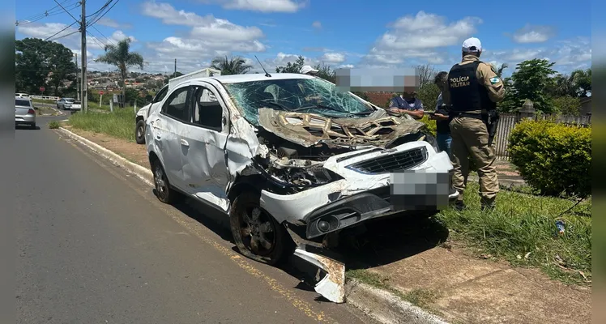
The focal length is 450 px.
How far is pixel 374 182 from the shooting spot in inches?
143

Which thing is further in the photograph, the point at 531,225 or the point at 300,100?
the point at 300,100

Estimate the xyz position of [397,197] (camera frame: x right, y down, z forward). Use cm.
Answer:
(76, 28, 366)

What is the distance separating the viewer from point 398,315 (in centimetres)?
326

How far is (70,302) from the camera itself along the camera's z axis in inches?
143

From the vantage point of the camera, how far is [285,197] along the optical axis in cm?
373

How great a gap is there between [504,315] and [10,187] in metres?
2.96

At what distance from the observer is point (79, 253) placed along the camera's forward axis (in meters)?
4.75

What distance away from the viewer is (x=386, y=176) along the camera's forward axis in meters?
3.68

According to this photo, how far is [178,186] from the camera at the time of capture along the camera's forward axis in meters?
5.94

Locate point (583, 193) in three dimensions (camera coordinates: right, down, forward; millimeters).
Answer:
(4041, 461, 6543)

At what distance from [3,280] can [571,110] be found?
29.4 m

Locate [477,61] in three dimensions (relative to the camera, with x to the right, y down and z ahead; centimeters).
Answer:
(185, -106, 481)

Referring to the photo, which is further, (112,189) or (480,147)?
(112,189)

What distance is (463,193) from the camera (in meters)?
5.88

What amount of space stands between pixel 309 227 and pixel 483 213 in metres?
2.01

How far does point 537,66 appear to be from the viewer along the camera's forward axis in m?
19.5

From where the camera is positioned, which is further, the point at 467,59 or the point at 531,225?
the point at 467,59

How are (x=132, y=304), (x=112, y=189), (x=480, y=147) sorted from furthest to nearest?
(x=112, y=189), (x=480, y=147), (x=132, y=304)

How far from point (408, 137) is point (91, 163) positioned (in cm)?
953

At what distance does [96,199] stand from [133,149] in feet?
19.8

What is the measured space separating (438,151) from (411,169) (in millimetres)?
614

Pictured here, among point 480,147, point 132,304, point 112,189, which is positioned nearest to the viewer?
point 132,304
